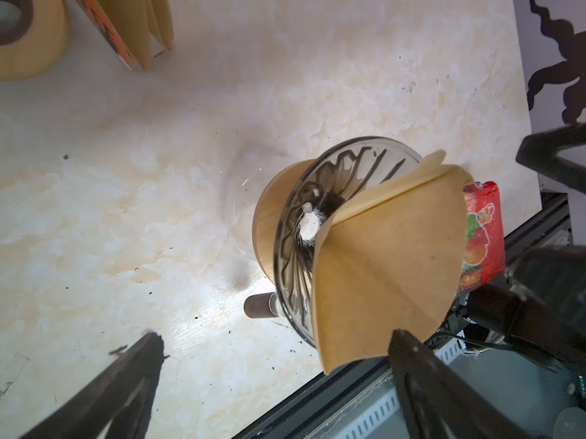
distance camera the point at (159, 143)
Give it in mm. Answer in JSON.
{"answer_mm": 240}
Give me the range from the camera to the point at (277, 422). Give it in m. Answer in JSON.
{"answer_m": 0.331}
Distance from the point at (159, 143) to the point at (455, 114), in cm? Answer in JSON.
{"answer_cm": 43.0}
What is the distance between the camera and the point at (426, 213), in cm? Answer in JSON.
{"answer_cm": 13.4}
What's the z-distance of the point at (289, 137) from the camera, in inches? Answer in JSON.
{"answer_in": 11.6}
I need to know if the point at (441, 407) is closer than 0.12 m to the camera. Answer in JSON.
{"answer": true}
